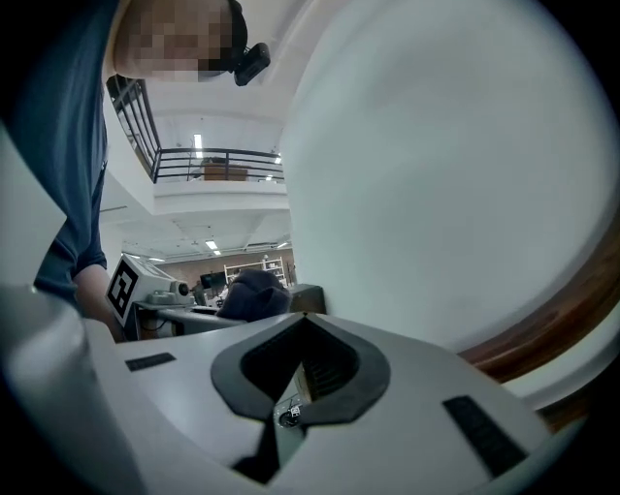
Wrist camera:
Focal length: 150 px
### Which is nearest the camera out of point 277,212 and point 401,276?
Point 401,276.

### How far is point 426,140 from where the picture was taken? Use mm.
About 197 mm.

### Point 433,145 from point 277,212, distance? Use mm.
About 2853 mm.

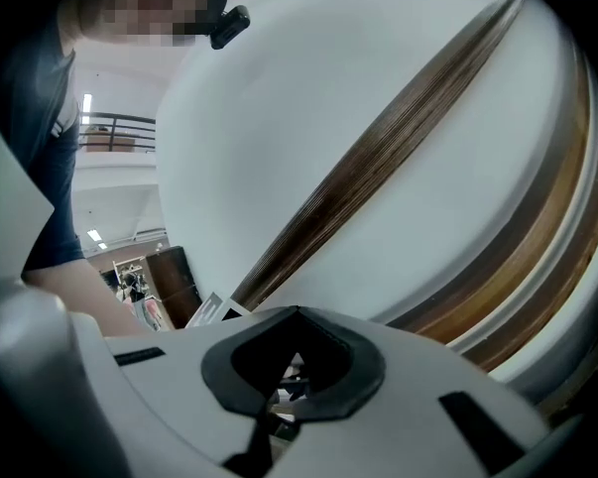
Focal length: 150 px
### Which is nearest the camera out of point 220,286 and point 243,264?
Point 243,264.

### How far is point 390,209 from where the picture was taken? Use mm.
About 206 mm.

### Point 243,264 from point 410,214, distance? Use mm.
About 360 mm.

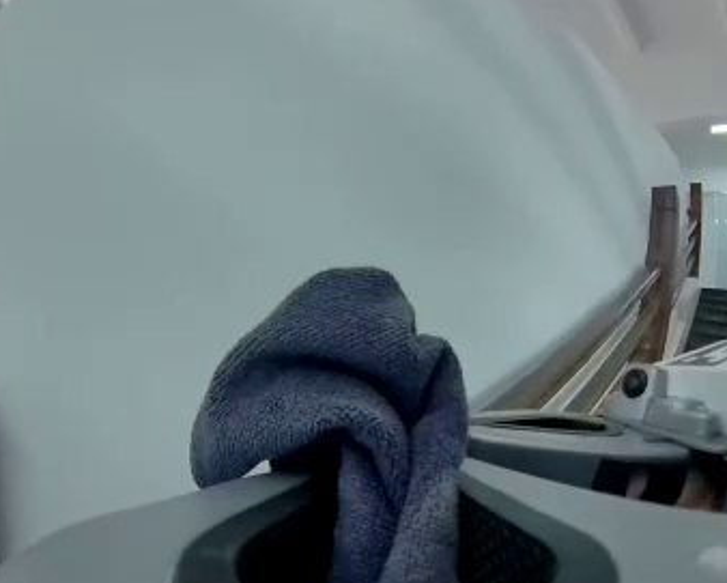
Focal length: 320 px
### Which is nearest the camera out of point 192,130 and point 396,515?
Point 396,515.

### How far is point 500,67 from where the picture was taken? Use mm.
About 568 mm.

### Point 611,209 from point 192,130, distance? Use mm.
About 1256 mm.

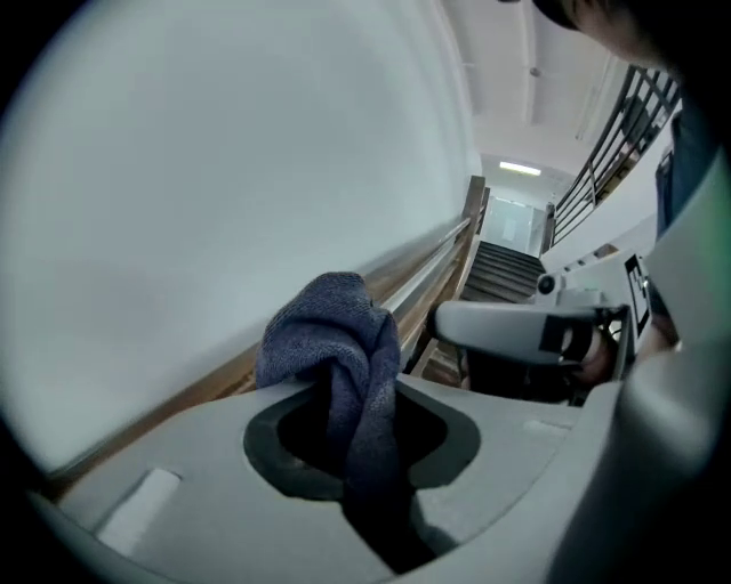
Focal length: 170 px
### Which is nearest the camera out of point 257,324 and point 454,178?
Point 257,324.

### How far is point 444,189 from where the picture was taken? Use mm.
About 752 mm.

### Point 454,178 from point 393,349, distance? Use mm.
About 1128 mm.

